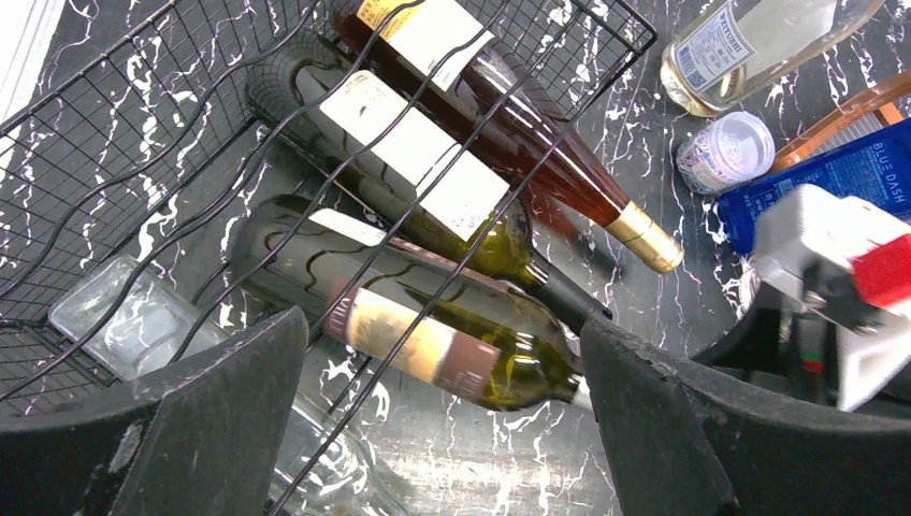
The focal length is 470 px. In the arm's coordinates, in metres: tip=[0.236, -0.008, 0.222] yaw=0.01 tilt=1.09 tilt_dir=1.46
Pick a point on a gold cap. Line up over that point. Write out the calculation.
Gold cap: pixel (648, 239)
Where the gripper would land: (392, 333)
Error right in the picture ≈ 0.198 m
Error up in the picture ≈ 0.076 m
Picture right, in the arm's axes = (cos(yaw), sin(yaw)) = (cos(0.01), sin(0.01)) = (1.000, 0.010)
Picture up, in the arm's axes = (-sin(yaw), cos(yaw)) = (-0.010, 1.000)
Move = error right × picture right + error up × picture up = 0.198 × (1.000, 0.010) + 0.076 × (-0.010, 1.000) = (0.197, 0.078) m
New position = tip + move = (0.236, -0.008) + (0.197, 0.078) = (0.433, 0.070) m
Distance to move = √(0.197² + 0.078²) = 0.212 m
Lined up before moving (within 0.02 m)? 0.212 ≥ 0.02, so no
